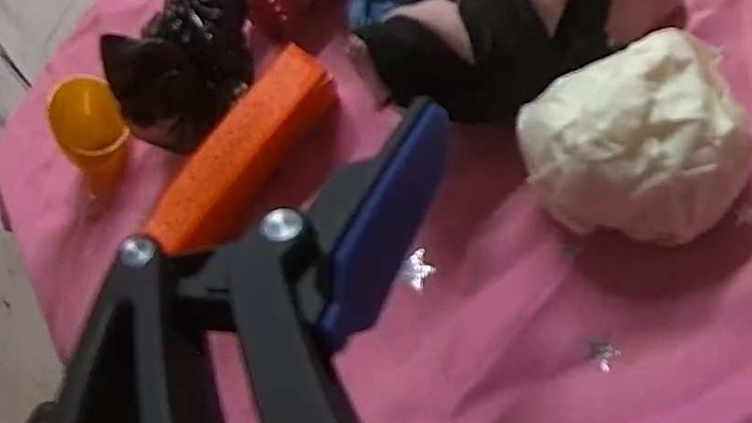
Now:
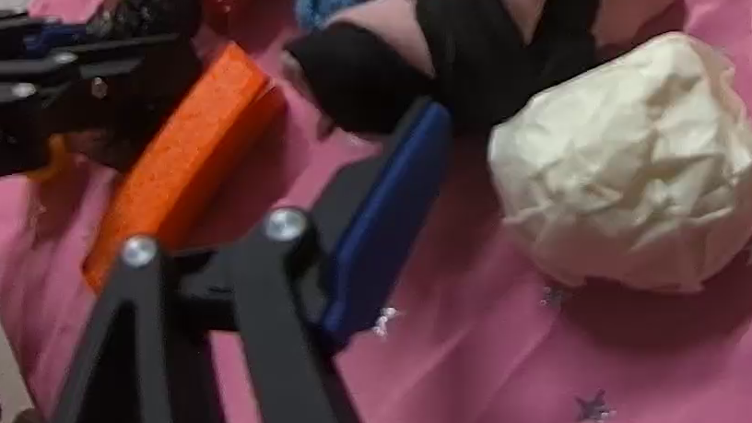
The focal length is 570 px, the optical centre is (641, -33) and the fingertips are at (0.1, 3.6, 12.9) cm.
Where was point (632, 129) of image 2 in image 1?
[632, 96]
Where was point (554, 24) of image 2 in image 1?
[573, 21]
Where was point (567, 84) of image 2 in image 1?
[583, 68]
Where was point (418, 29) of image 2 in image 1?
[461, 24]
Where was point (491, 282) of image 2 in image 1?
[515, 242]
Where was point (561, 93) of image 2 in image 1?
[578, 74]
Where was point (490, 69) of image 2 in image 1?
[521, 57]
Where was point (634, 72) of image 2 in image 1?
[636, 55]
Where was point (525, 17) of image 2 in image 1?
[549, 16]
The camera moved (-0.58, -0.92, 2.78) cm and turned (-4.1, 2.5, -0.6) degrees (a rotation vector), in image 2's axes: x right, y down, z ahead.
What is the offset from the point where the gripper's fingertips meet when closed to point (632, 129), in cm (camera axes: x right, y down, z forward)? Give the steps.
Same point in image 1: (632, 96)
Lens distortion: small
Without the rotation = (632, 96) rotated by (4.1, -2.5, 0.6) degrees = (606, 54)
Disparity in y = 54 - 129 = -75 px
Pixels from centre = 54 - (-33) = 87 px
Depth = (focal length * move down - pixels from centre * move ahead) / disparity = (570 * (-0.92) - 87 * 2.78) / (-75) = (-524.4 - 241.86) / (-75) = -766.26 / (-75) = 10.2 cm
Right of the camera = (x - centre x) * depth / focal length = (632 - 641) * 10.2 / 570 = -0.2 cm
Down from the camera = (y - centre y) * depth / focal length = (129 - (-33)) * 10.2 / 570 = 2.9 cm
From the fingertips = (right, down, depth) - fingertips = (-0.2, 2.9, 10.2) - (0.1, 3.6, 12.9) = (-0.3, -0.7, -2.7) cm
Would the fingertips close on that exact spot? maybe
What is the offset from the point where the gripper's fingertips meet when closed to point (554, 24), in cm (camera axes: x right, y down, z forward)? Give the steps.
Same point in image 1: (573, 21)
Lens distortion: small
Without the rotation = (573, 21) rotated by (4.1, -2.5, 0.6) degrees = (548, -21)
Disparity in y = -21 - 24 = -45 px
Pixels from centre = -21 - (-33) = 12 px
Depth = (focal length * move down - pixels from centre * move ahead) / disparity = (570 * (-0.92) - 12 * 2.78) / (-45) = (-524.4 - 33.36) / (-45) = -557.76 / (-45) = 12.4 cm
Right of the camera = (x - centre x) * depth / focal length = (554 - 641) * 12.4 / 570 = -1.9 cm
Down from the camera = (y - centre y) * depth / focal length = (24 - (-33)) * 12.4 / 570 = 1.2 cm
From the fingertips = (right, down, depth) - fingertips = (-1.9, 1.2, 12.4) - (0.1, 3.6, 12.9) = (-2.0, -2.4, -0.5) cm
Would the fingertips close on that exact spot? no
